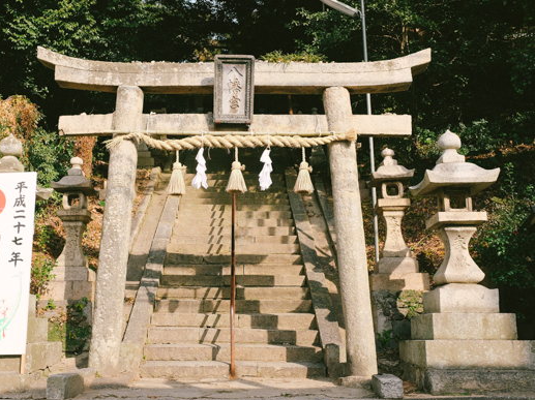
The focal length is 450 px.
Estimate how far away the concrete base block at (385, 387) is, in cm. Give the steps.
Edge pixels: (371, 386), (403, 386)
Physical size ≈ 31.0 cm
Apparent size = 403 - 371 = 32 px
Depth = focal length * physical size / apparent size = 450 * 31.0 / 32 = 435.9 cm
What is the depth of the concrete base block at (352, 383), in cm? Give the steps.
Edge pixels: (337, 382), (371, 382)
Physical size ≈ 38.4 cm
Apparent size = 371 - 337 = 34 px
Depth = focal length * physical size / apparent size = 450 * 38.4 / 34 = 508.2 cm
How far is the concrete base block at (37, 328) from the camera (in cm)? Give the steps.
Edge pixels: (37, 317), (37, 342)
Physical size ≈ 31.8 cm
Apparent size = 342 - 317 = 25 px
Depth = focal length * physical size / apparent size = 450 * 31.8 / 25 = 572.4 cm
